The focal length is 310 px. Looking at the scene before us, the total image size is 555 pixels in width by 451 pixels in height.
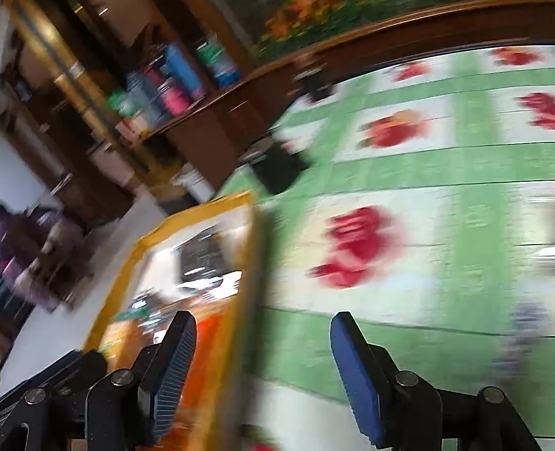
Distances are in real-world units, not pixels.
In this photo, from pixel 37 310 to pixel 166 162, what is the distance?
2943 millimetres

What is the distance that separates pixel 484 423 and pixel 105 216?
4172 millimetres

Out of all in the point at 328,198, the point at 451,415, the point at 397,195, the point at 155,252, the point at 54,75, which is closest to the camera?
the point at 451,415

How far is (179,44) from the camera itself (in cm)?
134.5

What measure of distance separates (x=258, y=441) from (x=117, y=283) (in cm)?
26.5

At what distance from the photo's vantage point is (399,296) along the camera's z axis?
0.201 metres

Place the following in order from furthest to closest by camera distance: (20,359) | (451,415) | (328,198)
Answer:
(20,359) → (328,198) → (451,415)

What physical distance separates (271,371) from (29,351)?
366.3cm

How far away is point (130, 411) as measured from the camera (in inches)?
2.56

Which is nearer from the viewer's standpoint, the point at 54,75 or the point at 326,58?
the point at 326,58

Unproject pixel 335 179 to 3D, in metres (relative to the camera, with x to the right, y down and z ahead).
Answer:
(0.066, -0.052, 0.344)

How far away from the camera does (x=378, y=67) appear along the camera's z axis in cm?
55.2

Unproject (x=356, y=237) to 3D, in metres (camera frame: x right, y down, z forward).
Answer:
(0.069, 0.010, 0.264)

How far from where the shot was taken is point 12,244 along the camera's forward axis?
6.874 feet

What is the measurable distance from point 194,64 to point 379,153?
1.416 metres

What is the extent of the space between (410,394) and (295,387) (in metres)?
0.139

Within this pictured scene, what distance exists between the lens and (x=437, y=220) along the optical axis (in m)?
0.228

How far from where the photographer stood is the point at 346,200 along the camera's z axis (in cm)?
30.8

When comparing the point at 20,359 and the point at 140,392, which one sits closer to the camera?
the point at 140,392

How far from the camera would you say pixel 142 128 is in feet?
5.896

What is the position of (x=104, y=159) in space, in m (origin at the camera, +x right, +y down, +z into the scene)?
(-2.326, -0.914, 3.659)

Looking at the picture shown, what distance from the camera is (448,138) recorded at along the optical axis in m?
0.291

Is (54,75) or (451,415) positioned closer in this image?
(451,415)
